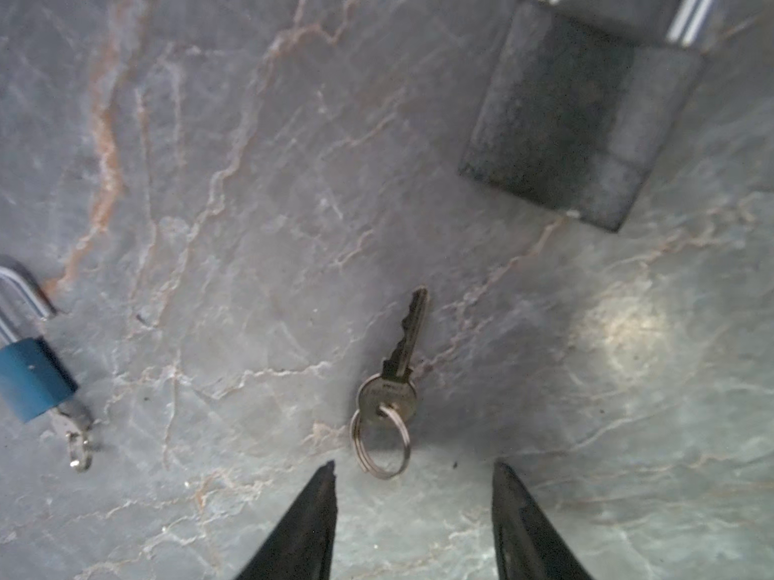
Prompt: Gripper-to-silver key near (x=400, y=358) alignment offset, please.
Response: 0.003 m to the left, 0.031 m up.

Prompt: Estimate how much forward motion is left before the fingertips draw level with the silver key near (x=400, y=358).
Response: About 0.012 m.

Prompt: how far till the fingertips are even with the blue padlock near (x=28, y=374)
Response: About 0.033 m.

Prompt: Tell me the sideways distance I'd have to cover to line up with the blue padlock near (x=28, y=374).
Response: 0.135 m to the left.

